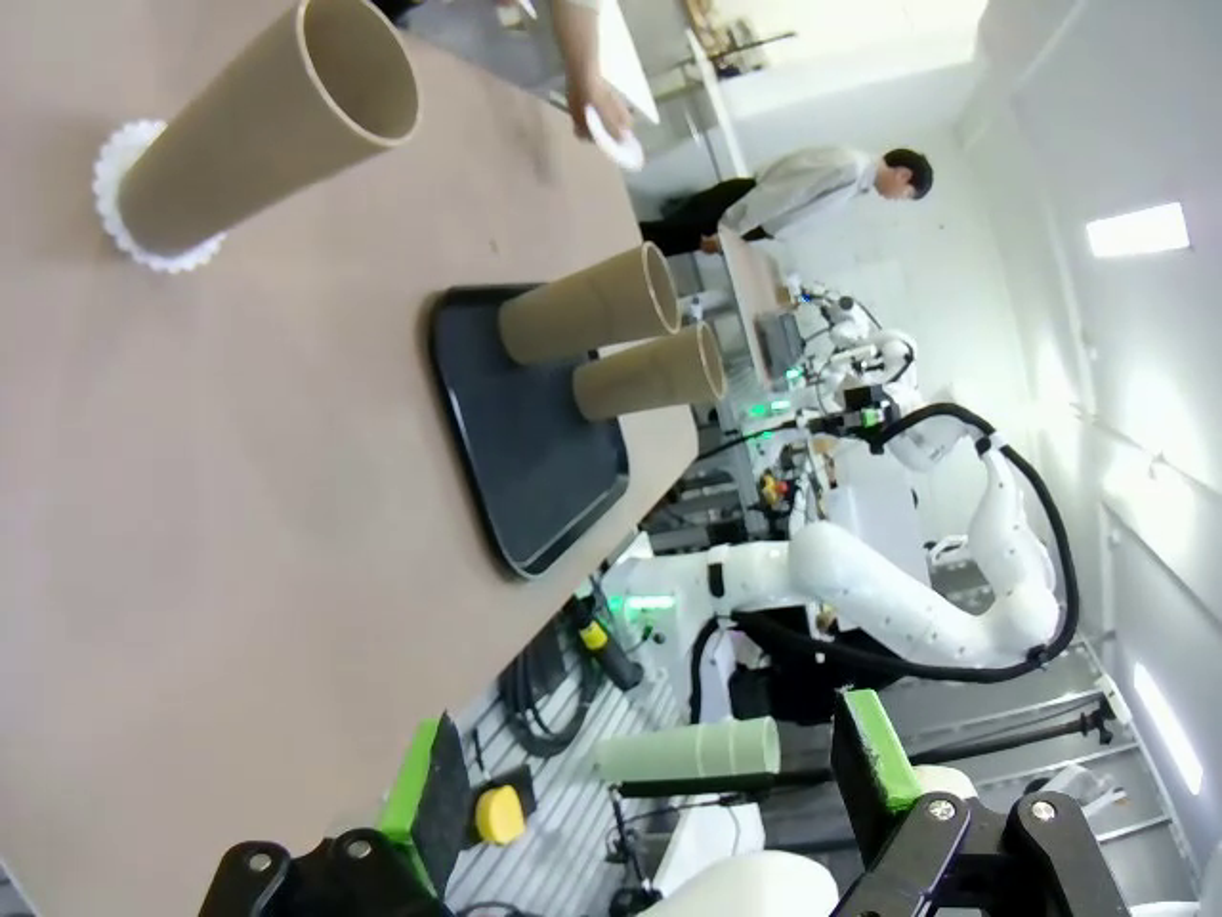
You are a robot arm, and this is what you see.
Relative to the camera, where is the cup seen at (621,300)? Axes are x right, y down, z forward; units are inches.
0.4, -5.8, 23.3

